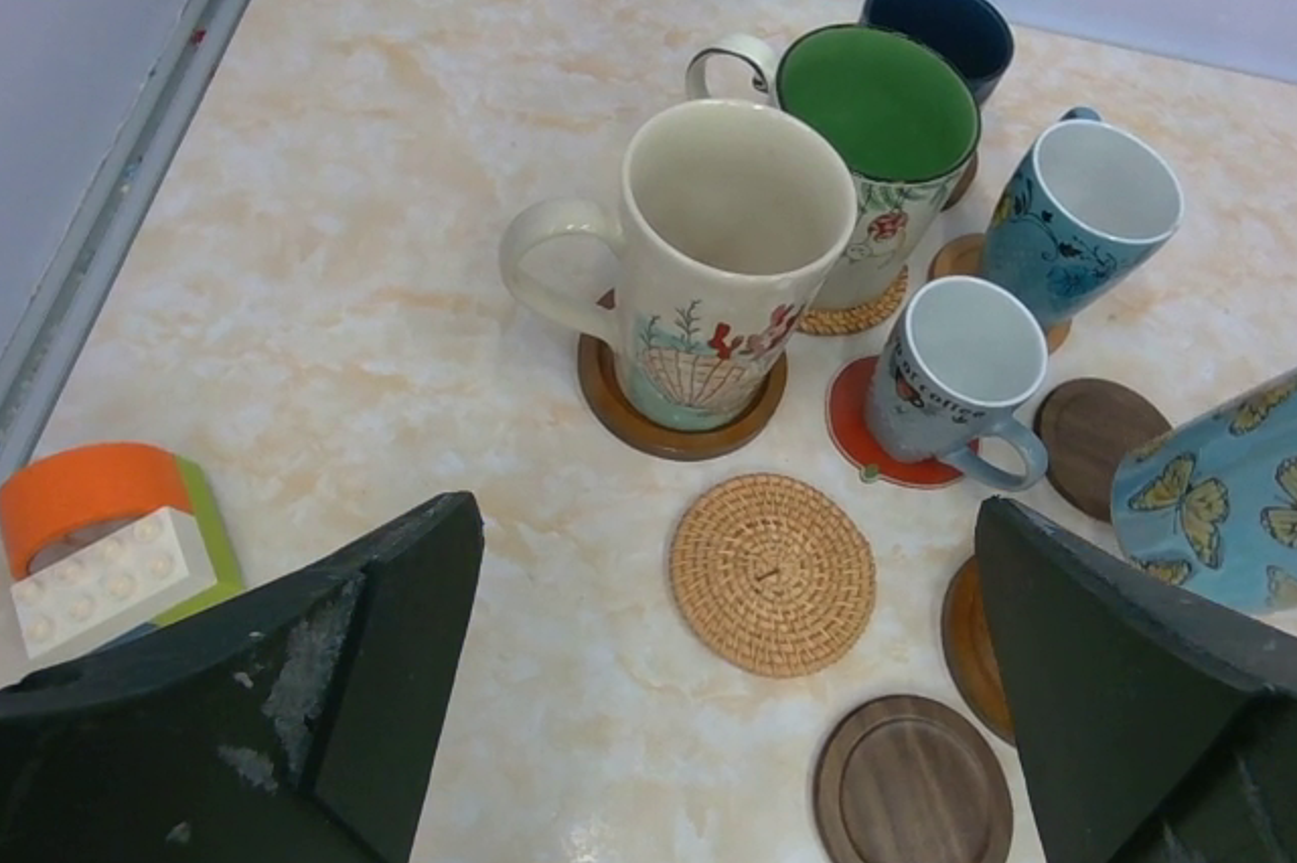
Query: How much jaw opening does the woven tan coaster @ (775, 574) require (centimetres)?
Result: approximately 10.0 centimetres
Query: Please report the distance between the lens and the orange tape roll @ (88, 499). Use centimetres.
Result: approximately 32.7 centimetres
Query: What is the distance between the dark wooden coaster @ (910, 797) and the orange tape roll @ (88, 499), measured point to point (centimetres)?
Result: approximately 35.2 centimetres
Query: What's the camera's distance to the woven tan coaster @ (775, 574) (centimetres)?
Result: approximately 41.6 centimetres
